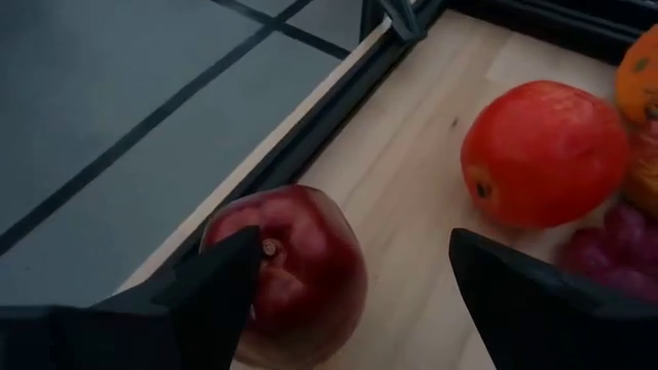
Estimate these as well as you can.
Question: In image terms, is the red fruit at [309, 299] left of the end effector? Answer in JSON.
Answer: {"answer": true}

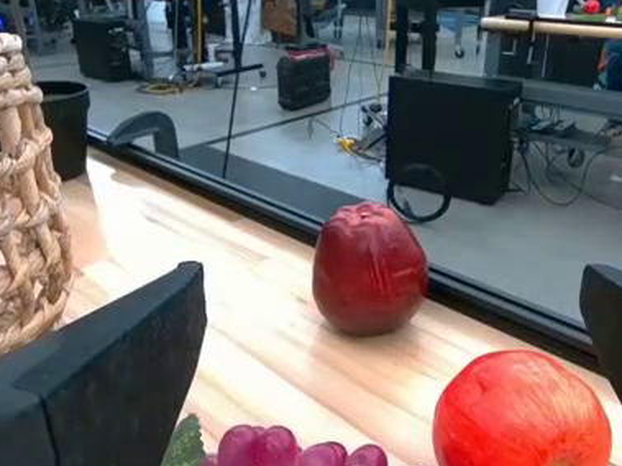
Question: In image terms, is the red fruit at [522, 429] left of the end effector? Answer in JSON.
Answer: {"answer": false}

